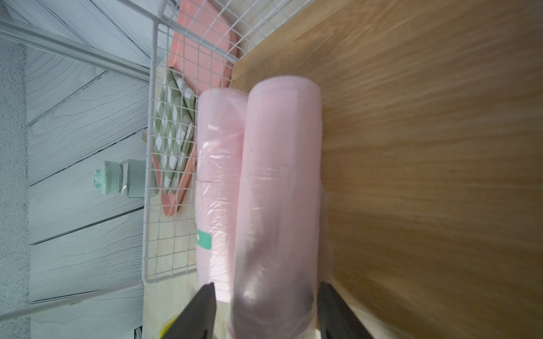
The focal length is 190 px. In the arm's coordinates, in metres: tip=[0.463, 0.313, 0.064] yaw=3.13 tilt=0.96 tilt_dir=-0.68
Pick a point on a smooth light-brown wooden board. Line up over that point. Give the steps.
Smooth light-brown wooden board: pixel (427, 73)
Spot straight below the gripper: (269, 288)
Offset right in the picture ≈ 0.059 m
Offset up in the picture ≈ 0.092 m
Picture right, in the arm's axes = (cos(yaw), sin(yaw)) = (cos(3.13), sin(3.13)) = (-1.000, 0.012)
Picture up, in the arm's axes = (-sin(yaw), cos(yaw)) = (-0.012, -1.000)
Move = offset right · picture right + offset up · picture up = 0.059 · (-1.000, 0.012) + 0.092 · (-0.012, -1.000) = (-0.060, -0.091) m
Goal = tip + move = (0.463, 0.313) + (-0.060, -0.091) = (0.403, 0.222) m
Length of the move = √((-0.060)² + (-0.091)²) = 0.109 m
Lined up before the move (within 0.02 m)? 0.109 ≥ 0.02, so no
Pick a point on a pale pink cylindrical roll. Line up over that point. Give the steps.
Pale pink cylindrical roll: pixel (221, 102)
Spot straight below the gripper: (269, 288)
Offset right in the picture ≈ -0.032 m
Offset up in the picture ≈ 0.096 m
Picture right, in the arm's axes = (cos(yaw), sin(yaw)) = (cos(3.13), sin(3.13)) = (-1.000, 0.012)
Picture up, in the arm's axes = (-sin(yaw), cos(yaw)) = (-0.012, -1.000)
Move = offset right · picture right + offset up · picture up = -0.032 · (-1.000, 0.012) + 0.096 · (-0.012, -1.000) = (0.031, -0.096) m
Goal = tip + move = (0.463, 0.313) + (0.031, -0.096) = (0.494, 0.217) m
Length of the move = √(0.031² + (-0.096)²) = 0.101 m
Lined up before the move (within 0.02 m)? 0.101 ≥ 0.02, so no
